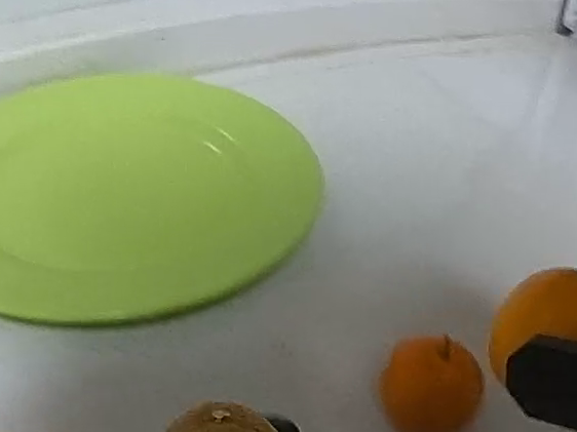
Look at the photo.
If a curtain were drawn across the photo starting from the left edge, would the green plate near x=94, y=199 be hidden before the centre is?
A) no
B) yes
B
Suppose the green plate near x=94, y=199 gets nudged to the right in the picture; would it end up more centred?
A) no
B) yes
B
